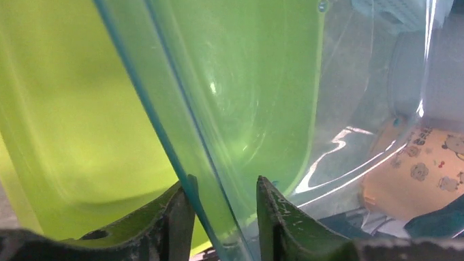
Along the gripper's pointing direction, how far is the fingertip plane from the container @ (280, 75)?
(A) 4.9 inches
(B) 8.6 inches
B
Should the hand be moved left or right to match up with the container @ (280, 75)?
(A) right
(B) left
A
